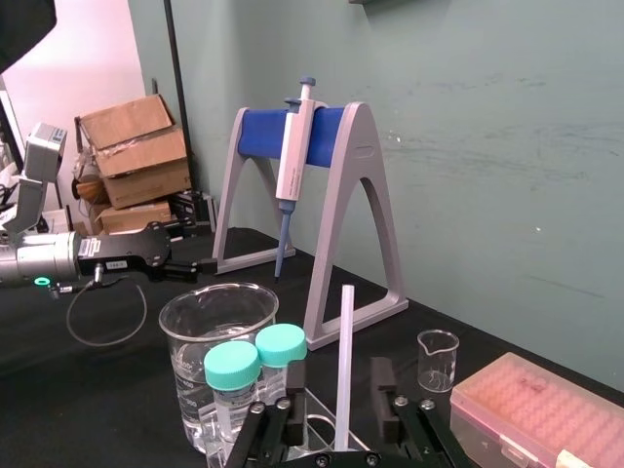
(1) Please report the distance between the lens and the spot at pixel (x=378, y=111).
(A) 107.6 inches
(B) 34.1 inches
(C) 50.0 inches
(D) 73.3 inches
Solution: B
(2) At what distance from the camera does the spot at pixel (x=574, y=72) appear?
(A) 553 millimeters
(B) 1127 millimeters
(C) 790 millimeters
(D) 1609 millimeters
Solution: A
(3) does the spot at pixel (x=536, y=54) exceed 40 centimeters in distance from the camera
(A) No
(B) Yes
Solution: B
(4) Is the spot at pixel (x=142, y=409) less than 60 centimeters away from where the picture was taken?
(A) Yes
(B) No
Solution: A
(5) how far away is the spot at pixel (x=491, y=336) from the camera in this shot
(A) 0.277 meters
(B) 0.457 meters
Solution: B
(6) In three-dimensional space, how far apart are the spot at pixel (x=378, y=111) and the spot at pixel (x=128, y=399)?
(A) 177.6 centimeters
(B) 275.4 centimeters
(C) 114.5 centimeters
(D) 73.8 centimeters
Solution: D
